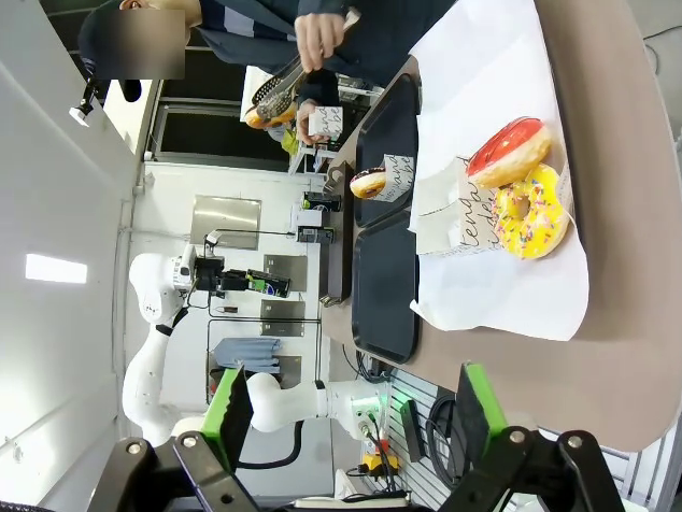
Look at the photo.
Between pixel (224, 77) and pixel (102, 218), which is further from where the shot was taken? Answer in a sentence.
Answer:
Between pixel (224, 77) and pixel (102, 218), the one that lies farther from the camera is pixel (224, 77).
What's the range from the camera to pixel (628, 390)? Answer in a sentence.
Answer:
The range from the camera to pixel (628, 390) is 236 mm.
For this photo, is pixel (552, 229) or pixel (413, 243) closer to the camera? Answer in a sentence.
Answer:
The nearer to the camera, of pixel (552, 229) and pixel (413, 243), is pixel (552, 229).
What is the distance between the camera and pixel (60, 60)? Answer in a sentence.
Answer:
The scene depth at pixel (60, 60) is 2110 mm.
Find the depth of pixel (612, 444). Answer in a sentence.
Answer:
Looking through the camera, pixel (612, 444) is about 238 mm away.
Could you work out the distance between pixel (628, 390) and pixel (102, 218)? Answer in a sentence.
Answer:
A straight line from pixel (628, 390) to pixel (102, 218) would be 3761 mm long.
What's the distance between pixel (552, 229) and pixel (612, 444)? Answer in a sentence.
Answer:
Pixel (552, 229) and pixel (612, 444) are 193 mm apart.
